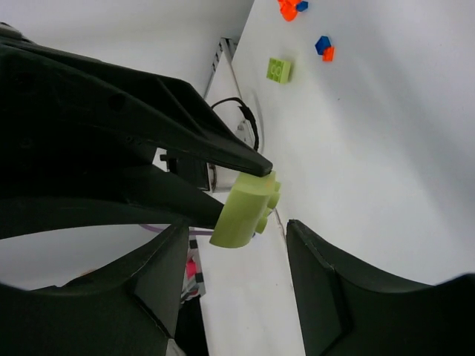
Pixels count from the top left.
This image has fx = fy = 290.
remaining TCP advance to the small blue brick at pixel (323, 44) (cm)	27.5
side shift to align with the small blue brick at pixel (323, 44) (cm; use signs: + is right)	10.4
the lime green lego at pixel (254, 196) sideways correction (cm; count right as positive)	0.8
